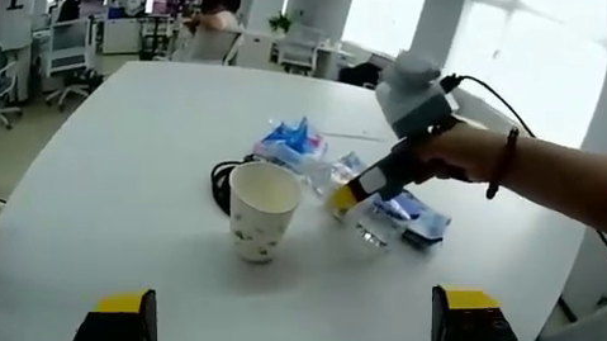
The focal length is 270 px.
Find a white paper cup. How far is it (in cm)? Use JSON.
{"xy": [266, 192], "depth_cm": 26.0}
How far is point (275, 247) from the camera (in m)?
0.255
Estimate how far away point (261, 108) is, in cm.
63.8
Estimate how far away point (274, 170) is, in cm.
26.6
